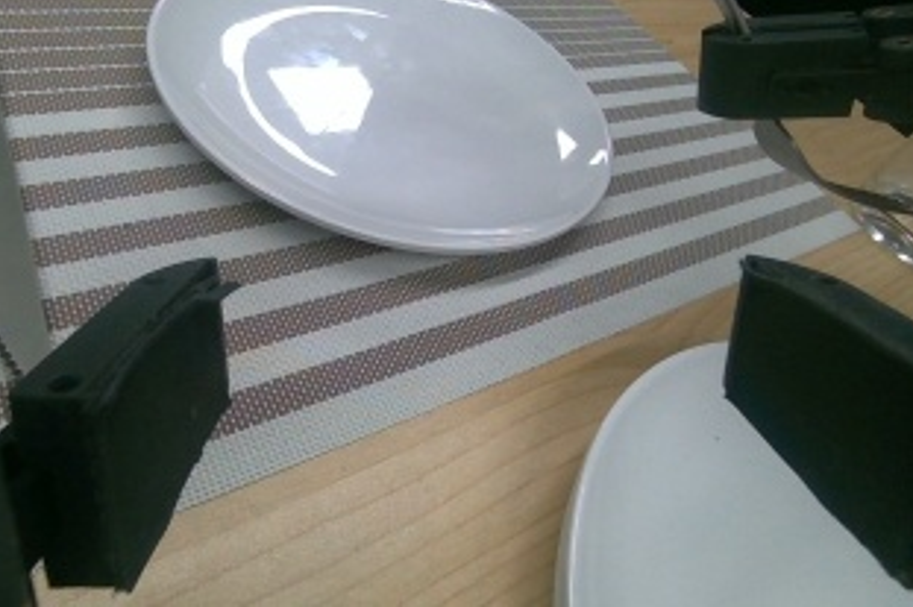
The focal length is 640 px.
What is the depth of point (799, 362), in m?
0.083
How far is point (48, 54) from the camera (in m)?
0.241
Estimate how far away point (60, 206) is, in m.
0.198
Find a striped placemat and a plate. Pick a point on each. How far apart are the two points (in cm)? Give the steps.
Striped placemat: at (374, 329), depth ≈ 20.5 cm
Plate: at (362, 89), depth ≈ 28.1 cm
Gap in the image plane ≈ 9.8 cm
Depth gap = 28.1 - 20.5 = 7.6 cm
Distance = sqrt(gap in the image plane^2 + depth gap^2) = sqrt(9.8^2 + 7.6^2) = 12.4 cm
